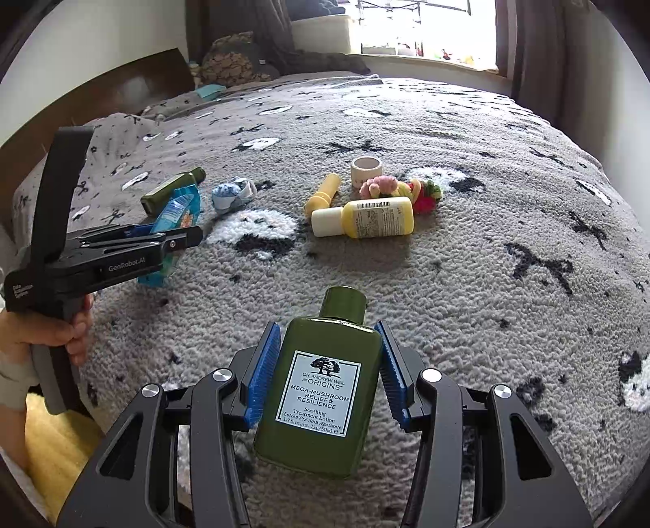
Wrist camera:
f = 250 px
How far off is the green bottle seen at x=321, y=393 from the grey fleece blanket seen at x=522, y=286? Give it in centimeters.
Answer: About 16.8 cm
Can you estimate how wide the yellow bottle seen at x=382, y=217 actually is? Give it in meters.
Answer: About 0.030 m
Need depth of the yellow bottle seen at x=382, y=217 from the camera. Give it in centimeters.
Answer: About 18.5 cm
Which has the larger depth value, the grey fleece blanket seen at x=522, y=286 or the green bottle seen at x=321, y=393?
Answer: The grey fleece blanket
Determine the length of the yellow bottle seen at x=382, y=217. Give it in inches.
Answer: About 3.2 in
